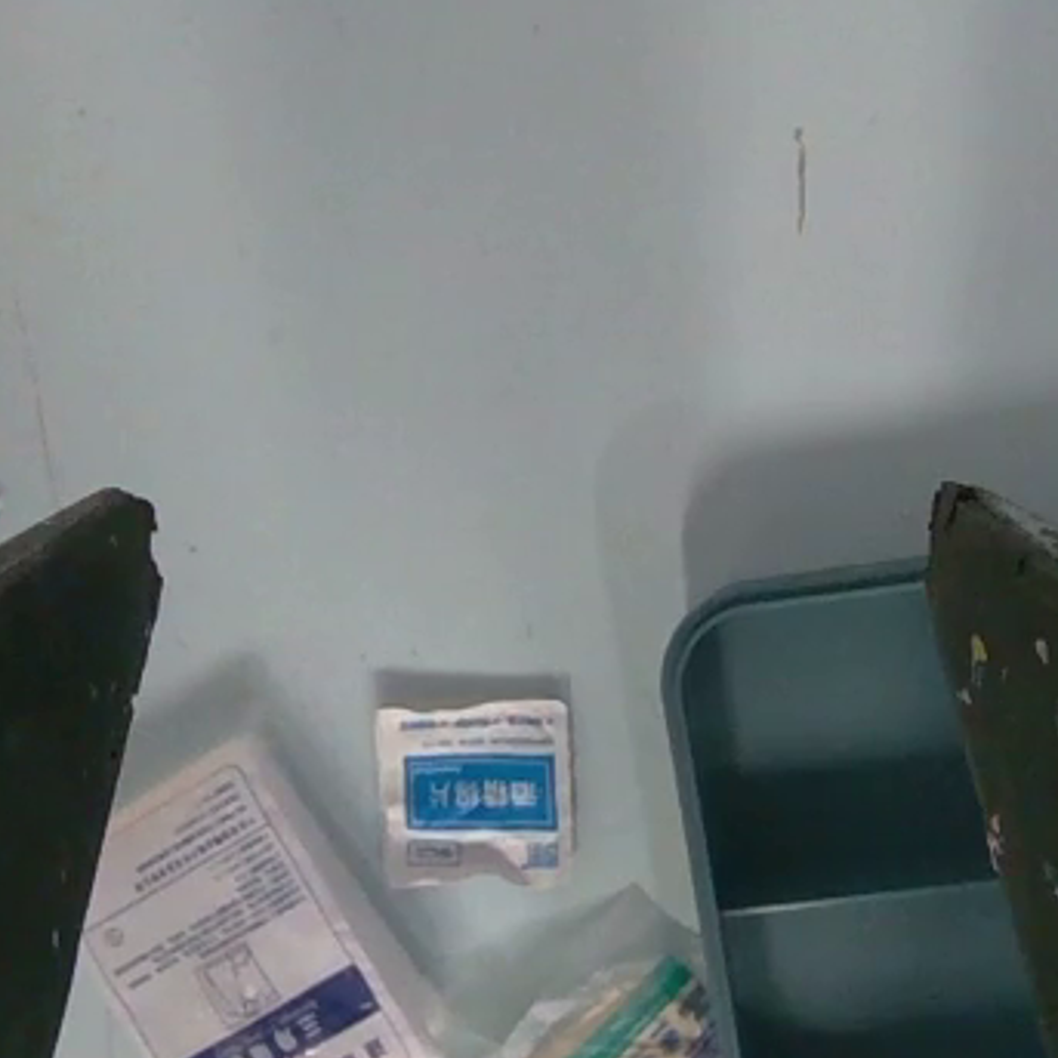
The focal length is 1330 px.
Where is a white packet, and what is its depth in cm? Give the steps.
Location: (470, 760)
Edges: (384, 794), (572, 794)
Span in pixels = 572 − 384 = 188 px
Actual span ≈ 4.9 cm
Depth = focal length × actual span ÷ span in pixels = 1330 × 4.9 ÷ 188 = 34.7 cm
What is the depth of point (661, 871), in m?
0.344
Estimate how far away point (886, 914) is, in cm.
33.7
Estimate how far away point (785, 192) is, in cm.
33.0
